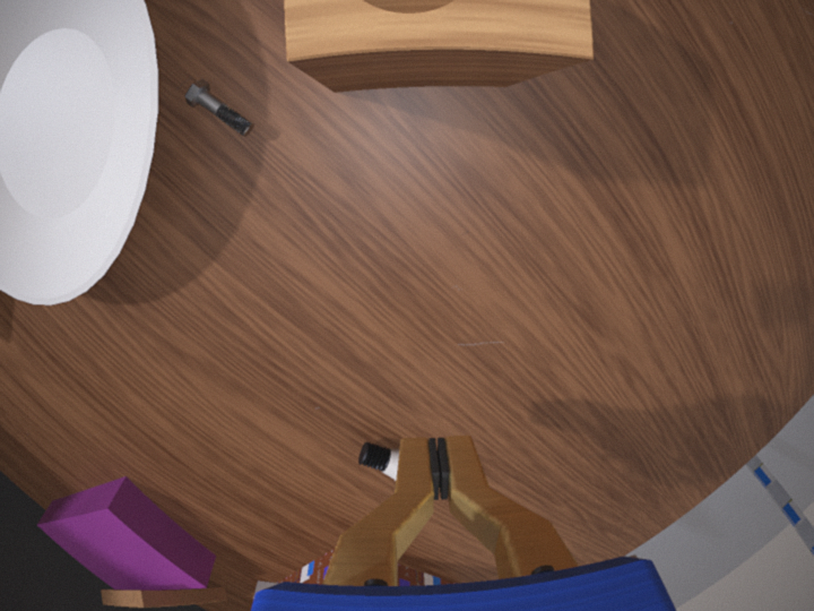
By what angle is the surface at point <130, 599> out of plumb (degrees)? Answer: 34 degrees
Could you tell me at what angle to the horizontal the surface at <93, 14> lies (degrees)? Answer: 29 degrees
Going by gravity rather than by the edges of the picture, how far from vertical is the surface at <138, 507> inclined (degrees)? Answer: 0 degrees
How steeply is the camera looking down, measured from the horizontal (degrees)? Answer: 66 degrees
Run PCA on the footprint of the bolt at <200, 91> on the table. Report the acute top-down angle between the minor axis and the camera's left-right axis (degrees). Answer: 45 degrees
